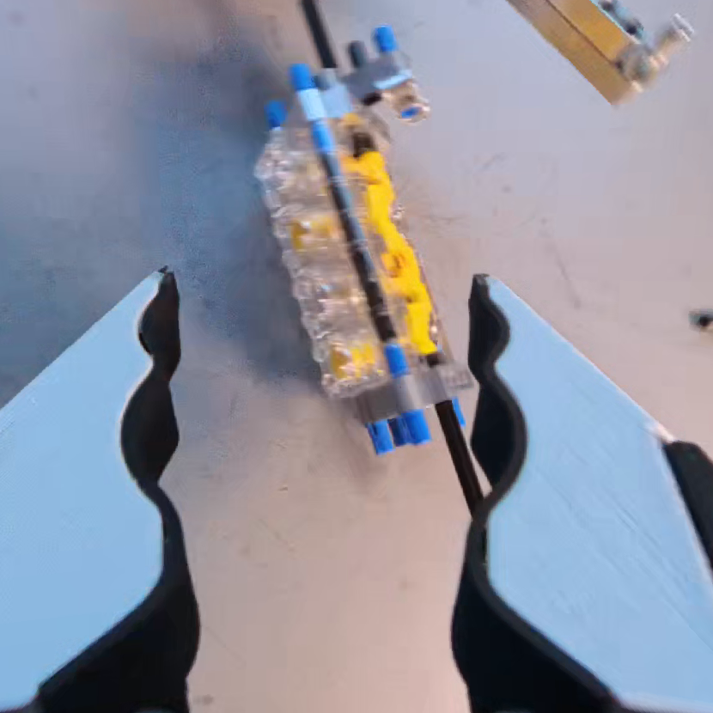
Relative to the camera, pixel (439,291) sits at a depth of 212 mm.
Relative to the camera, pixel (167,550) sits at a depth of 76 mm.
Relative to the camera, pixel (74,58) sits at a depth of 199 mm.
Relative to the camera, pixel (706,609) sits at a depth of 72 mm.
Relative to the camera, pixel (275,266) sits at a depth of 201 mm.
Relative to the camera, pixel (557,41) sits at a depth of 179 mm.
